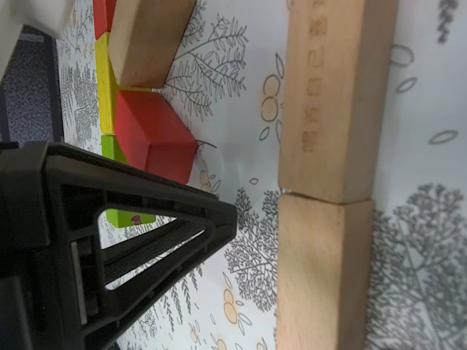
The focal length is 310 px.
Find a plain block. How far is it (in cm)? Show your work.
Pixel: (320, 330)
Opposite edges: (276, 324), (364, 328)
Size in pixels = sqrt((364 - 276)^2 + (328 - 324)^2) = 88 px
Real size: about 2.7 cm
Distance = focal length * real size / size in pixels = 310 * 2.7 / 88 = 9.5 cm
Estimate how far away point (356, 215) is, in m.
0.085
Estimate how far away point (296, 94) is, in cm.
9.1
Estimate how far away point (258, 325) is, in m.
0.143
